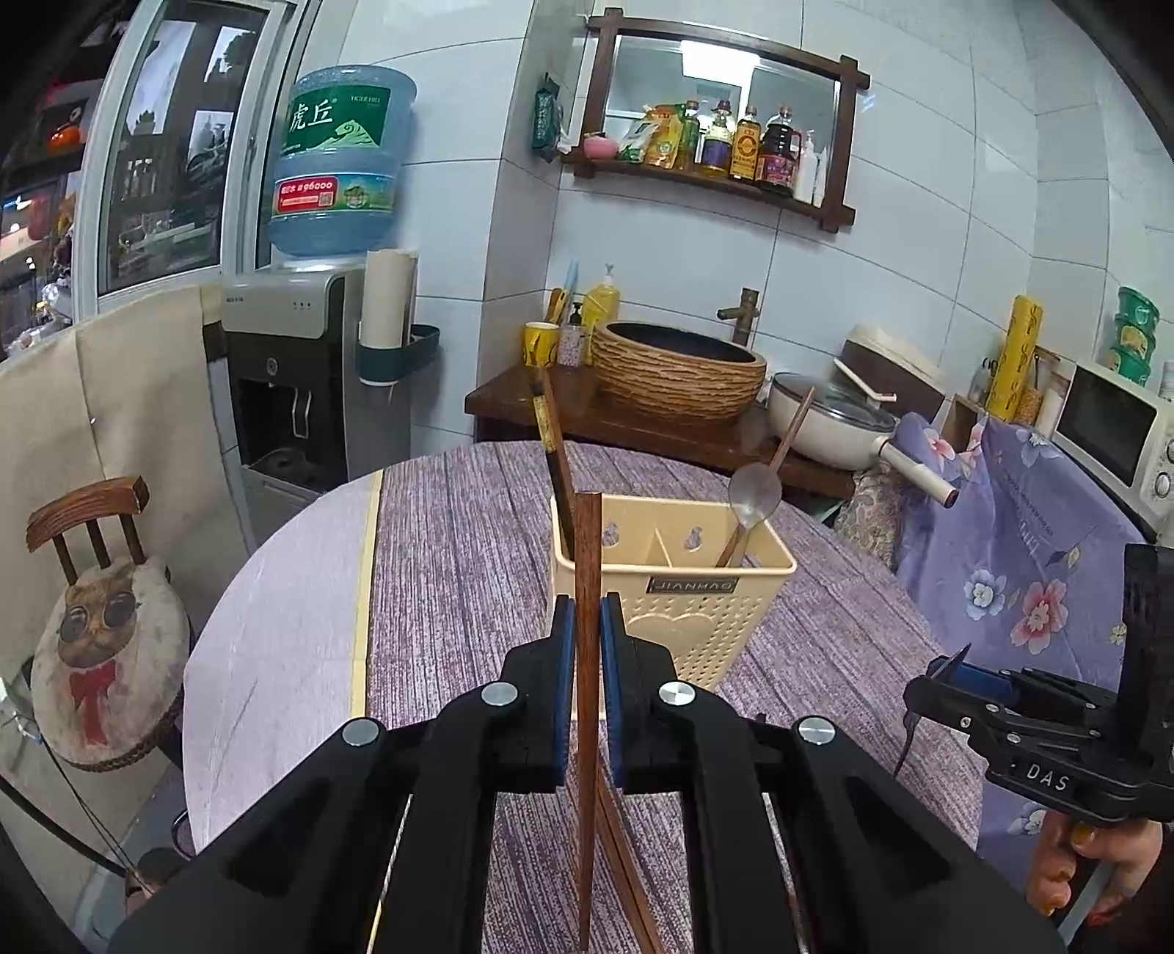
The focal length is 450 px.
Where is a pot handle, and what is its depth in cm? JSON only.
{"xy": [919, 475], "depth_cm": 64.6}
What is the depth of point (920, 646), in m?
0.40
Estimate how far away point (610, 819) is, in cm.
23.3
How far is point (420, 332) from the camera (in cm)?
80.7
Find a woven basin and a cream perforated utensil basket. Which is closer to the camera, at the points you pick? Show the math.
Woven basin: pixel (670, 372), depth ≈ 78.8 cm
Cream perforated utensil basket: pixel (662, 548), depth ≈ 28.6 cm
Compare the depths: 28.6 < 78.8
Closer: cream perforated utensil basket
